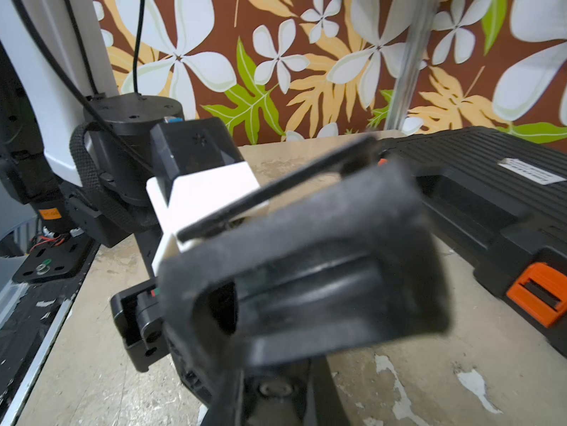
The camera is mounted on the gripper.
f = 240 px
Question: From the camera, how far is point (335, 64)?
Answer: around 24.9 in

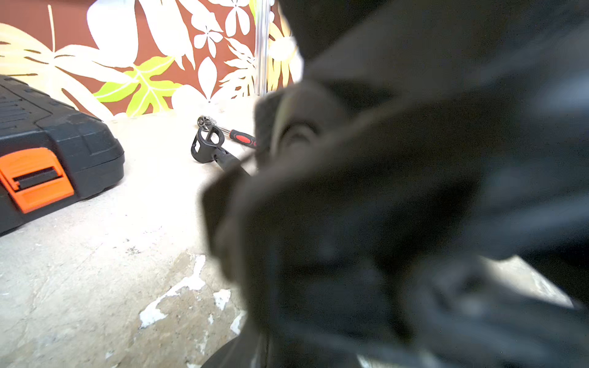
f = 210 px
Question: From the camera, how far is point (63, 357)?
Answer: around 5.0 in

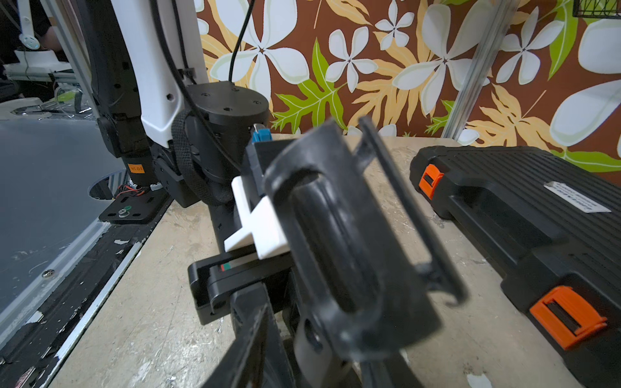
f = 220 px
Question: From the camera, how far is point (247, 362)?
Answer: around 2.8 in

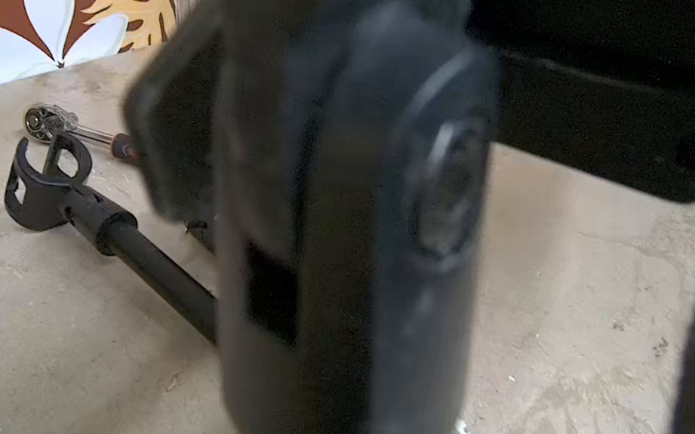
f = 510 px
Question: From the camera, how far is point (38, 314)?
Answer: around 9.7 in

